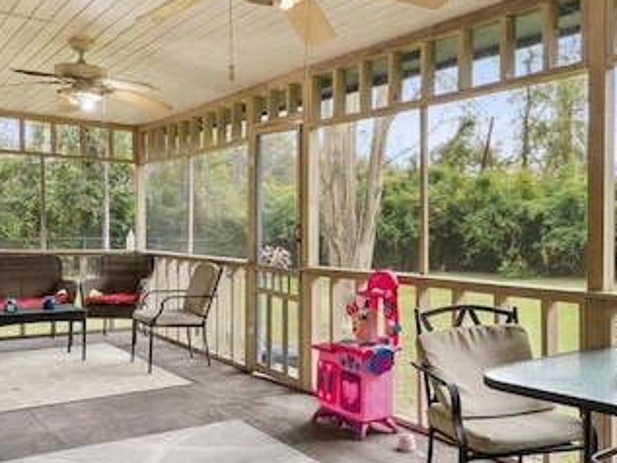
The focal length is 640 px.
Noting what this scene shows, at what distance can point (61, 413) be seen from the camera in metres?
4.74

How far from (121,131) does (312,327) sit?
463cm

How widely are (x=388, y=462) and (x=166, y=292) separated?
4.10 metres

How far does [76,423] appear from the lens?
177 inches

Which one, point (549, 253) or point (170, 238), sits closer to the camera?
point (549, 253)

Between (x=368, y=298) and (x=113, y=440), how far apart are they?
1.77 m

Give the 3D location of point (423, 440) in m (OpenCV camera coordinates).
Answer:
(0.73, 1.32, 3.98)

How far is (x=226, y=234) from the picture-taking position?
697 centimetres

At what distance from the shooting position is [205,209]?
24.3 feet

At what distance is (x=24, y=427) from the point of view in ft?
14.6

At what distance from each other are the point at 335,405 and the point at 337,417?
10cm

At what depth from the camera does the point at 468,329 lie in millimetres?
2995

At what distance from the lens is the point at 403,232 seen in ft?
17.8

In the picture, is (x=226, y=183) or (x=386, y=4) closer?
(x=386, y=4)

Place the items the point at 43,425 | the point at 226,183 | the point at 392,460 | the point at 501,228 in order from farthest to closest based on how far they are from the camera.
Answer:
the point at 226,183
the point at 501,228
the point at 43,425
the point at 392,460

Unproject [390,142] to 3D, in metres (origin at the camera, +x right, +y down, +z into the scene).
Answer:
(0.80, -0.85, 6.16)

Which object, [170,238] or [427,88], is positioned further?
[170,238]

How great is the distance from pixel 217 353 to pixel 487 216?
3225 millimetres

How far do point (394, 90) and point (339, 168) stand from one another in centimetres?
226

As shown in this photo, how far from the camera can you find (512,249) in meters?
5.04

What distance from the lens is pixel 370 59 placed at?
467 cm

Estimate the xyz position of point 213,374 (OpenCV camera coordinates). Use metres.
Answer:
(-0.83, 1.29, 5.99)

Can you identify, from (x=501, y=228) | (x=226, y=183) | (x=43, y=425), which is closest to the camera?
(x=43, y=425)
